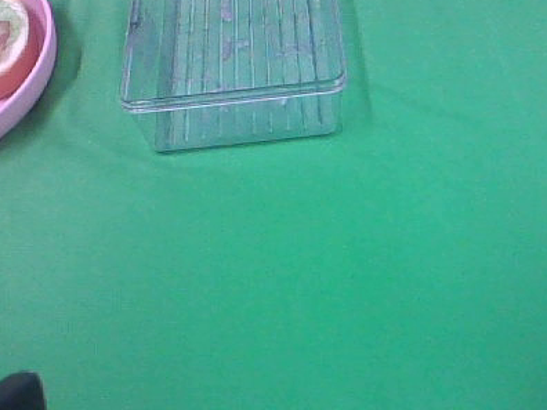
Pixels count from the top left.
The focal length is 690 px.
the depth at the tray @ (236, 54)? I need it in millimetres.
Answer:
approximately 483 millimetres
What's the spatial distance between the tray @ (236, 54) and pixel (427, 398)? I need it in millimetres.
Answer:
approximately 271 millimetres
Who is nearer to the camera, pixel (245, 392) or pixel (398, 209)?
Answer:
pixel (245, 392)
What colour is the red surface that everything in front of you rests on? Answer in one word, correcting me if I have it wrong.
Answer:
Green
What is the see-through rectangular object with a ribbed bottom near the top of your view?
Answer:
It is a clear plastic bin.
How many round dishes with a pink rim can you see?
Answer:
I can see one round dish with a pink rim.
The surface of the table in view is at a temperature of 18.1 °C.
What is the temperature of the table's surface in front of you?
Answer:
The table's surface is at 18.1 °C.
